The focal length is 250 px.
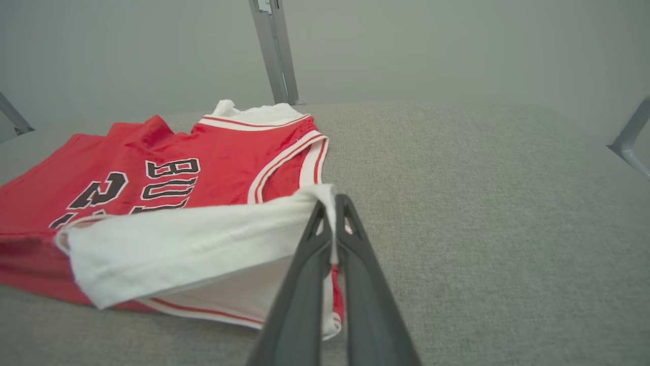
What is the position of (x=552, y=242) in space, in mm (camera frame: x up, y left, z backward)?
(-46, -175, -186)

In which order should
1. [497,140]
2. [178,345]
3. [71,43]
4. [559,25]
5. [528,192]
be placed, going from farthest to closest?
1. [71,43]
2. [559,25]
3. [497,140]
4. [528,192]
5. [178,345]

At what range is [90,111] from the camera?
779 millimetres

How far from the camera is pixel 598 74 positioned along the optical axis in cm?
54.3

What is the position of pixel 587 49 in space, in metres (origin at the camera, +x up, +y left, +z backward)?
(0.290, -0.576, -0.510)

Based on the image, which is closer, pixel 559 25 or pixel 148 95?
pixel 559 25

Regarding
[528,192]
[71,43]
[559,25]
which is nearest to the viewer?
[528,192]

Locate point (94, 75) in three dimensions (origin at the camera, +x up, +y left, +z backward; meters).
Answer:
(0.304, 0.654, -0.686)

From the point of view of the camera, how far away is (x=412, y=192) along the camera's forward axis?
0.229 meters

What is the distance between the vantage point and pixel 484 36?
0.529m

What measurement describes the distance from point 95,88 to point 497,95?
1.118 meters

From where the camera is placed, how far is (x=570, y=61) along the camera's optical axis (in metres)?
0.534

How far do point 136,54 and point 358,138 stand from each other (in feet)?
2.239

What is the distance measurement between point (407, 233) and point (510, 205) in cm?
9.8

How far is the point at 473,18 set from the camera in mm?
509

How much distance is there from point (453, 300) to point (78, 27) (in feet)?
3.103

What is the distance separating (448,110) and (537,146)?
0.377ft

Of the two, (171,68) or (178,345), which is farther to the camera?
(171,68)

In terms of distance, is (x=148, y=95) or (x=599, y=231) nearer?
(x=599, y=231)

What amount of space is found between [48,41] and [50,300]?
0.828 m

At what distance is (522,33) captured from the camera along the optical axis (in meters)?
0.513

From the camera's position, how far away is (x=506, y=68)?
569mm

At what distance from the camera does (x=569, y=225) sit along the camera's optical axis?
7.69 inches
